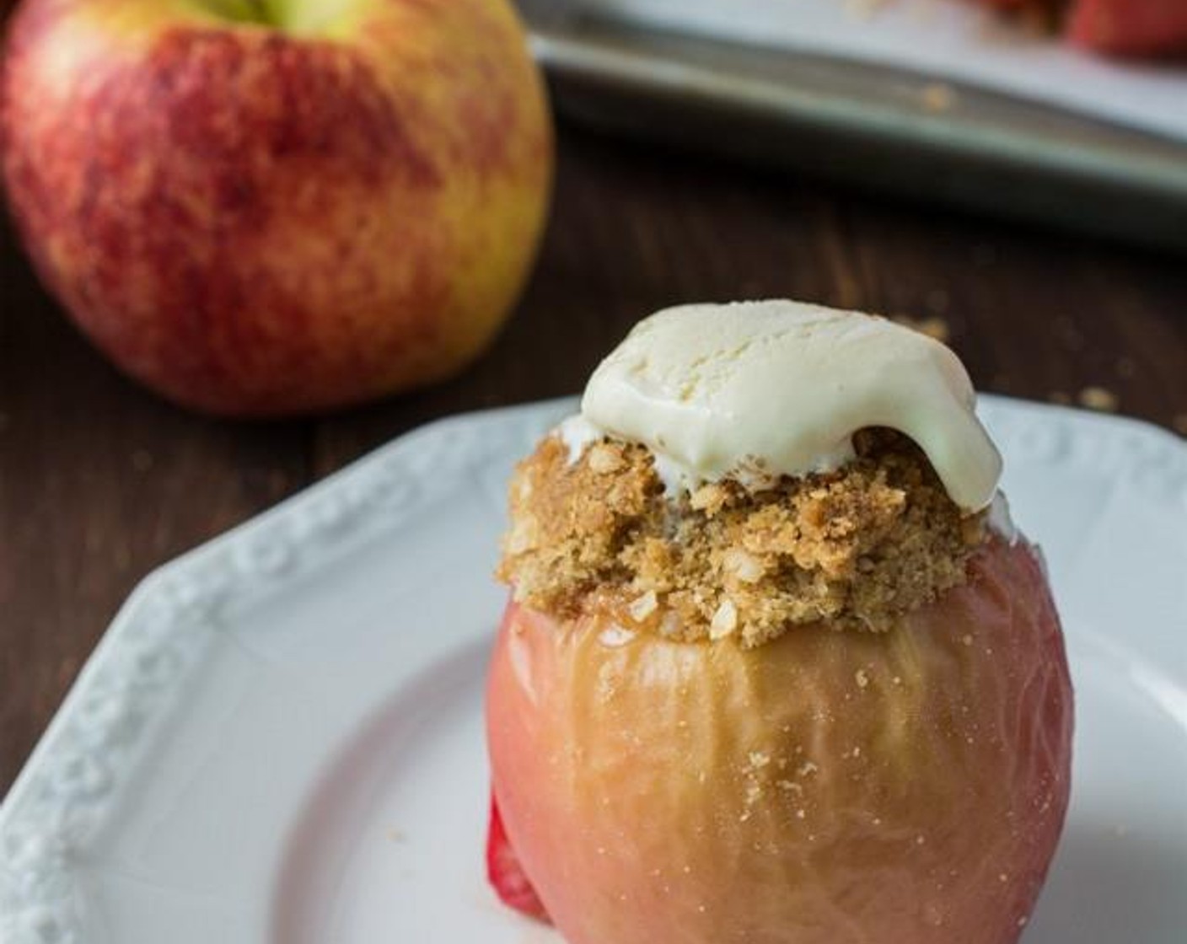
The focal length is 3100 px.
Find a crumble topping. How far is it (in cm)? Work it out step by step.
Location: (733, 544)
Edges: (505, 540), (982, 540)
Apparent span = 982 - 505 = 477 px
Physical span ~ 6.1 cm
Distance = focal length * physical span / apparent span = 3100 * 6.1 / 477 = 39.6 cm
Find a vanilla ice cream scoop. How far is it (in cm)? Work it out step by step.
Location: (788, 394)
Edges: (593, 379), (974, 411)
Apparent span = sqrt((974 - 593)**2 + (411 - 379)**2) = 382 px
Physical span ~ 4.8 cm
Distance = focal length * physical span / apparent span = 3100 * 4.8 / 382 = 39.0 cm
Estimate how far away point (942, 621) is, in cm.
39.5
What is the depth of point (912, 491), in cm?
39.4
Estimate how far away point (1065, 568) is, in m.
0.49
